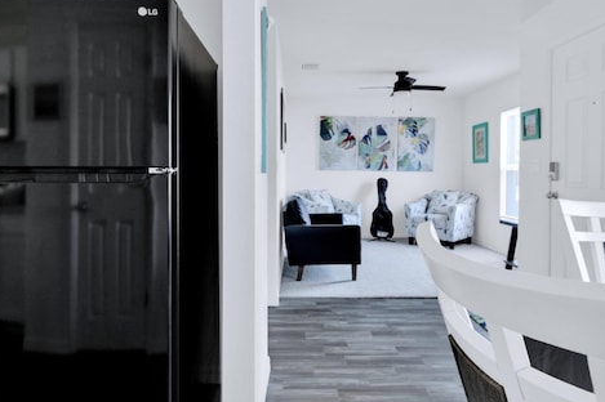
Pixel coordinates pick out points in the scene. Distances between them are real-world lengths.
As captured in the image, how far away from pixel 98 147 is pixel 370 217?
6.43m

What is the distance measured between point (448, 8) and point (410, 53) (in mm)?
1266

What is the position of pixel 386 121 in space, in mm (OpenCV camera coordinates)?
(1431, -1360, 7420)

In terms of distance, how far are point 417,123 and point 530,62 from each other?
12.6ft

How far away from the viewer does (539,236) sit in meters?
3.46

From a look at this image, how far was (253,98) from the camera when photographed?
1652 millimetres

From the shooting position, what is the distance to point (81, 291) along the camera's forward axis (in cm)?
131

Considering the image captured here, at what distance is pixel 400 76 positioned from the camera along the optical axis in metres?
5.44

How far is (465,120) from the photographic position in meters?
7.39

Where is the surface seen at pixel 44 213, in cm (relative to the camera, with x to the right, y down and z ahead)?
(-77, 4, 129)

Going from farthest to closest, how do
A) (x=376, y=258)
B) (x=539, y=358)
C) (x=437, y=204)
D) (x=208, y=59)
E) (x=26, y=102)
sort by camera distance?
(x=437, y=204) → (x=376, y=258) → (x=208, y=59) → (x=26, y=102) → (x=539, y=358)

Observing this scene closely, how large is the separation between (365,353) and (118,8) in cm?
234

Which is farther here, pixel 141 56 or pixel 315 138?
pixel 315 138

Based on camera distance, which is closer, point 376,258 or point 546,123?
point 546,123

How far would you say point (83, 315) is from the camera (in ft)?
4.32

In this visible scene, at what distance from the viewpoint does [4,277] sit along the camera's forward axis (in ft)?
4.32

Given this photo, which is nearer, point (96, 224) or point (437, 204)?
point (96, 224)

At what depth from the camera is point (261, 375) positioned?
2.01 m

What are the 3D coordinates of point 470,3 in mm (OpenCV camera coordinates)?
(1261, -1491, 3235)

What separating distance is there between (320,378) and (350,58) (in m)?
3.50

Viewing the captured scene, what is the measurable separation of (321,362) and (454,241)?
4342 millimetres

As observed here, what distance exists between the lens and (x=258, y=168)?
1802 mm

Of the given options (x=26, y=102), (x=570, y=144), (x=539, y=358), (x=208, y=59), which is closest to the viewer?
(x=539, y=358)
